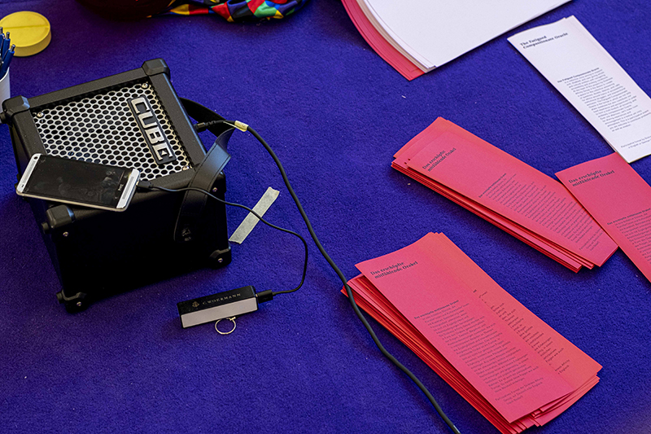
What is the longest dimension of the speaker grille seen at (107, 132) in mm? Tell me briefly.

177 mm or so.

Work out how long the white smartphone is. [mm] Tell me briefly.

Around 124 mm long.

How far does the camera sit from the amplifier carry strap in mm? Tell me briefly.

Estimated at 988 mm.

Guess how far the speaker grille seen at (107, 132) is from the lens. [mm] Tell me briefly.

1026 mm, roughly.

